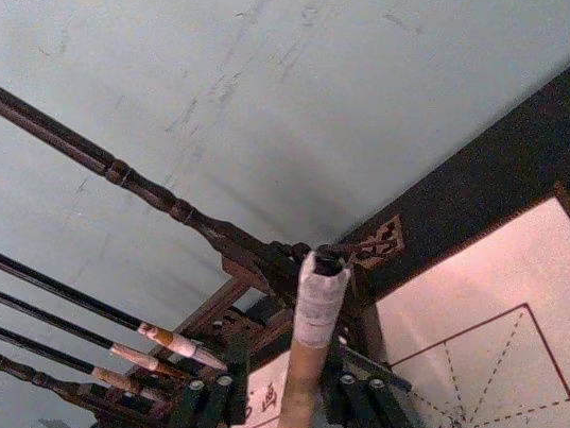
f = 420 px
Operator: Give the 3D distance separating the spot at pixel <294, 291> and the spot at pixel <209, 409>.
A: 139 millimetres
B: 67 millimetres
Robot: A
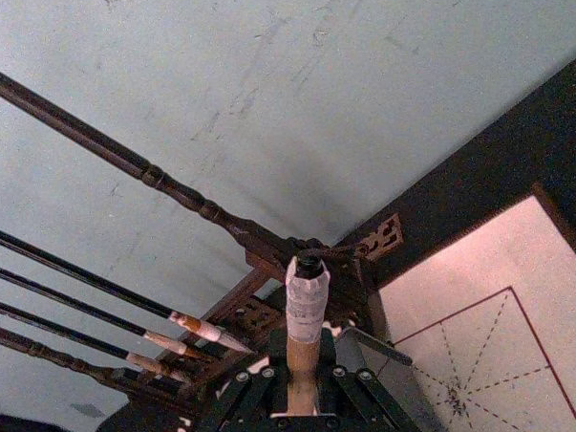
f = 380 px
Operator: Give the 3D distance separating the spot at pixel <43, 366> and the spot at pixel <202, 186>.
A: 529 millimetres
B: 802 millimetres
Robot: A
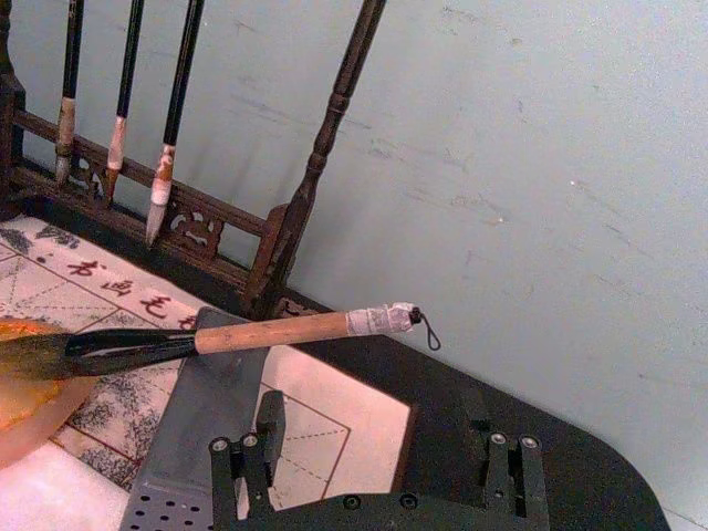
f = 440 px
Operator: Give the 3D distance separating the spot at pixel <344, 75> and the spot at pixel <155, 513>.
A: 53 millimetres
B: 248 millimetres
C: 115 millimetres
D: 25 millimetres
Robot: B
